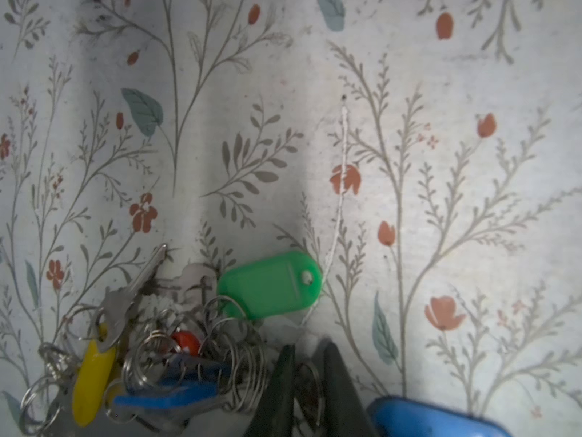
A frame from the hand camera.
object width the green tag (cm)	2
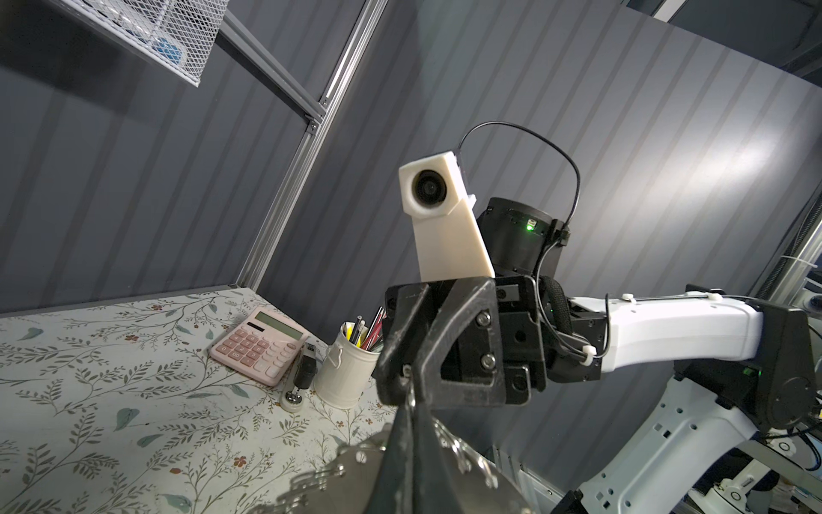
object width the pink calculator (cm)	12
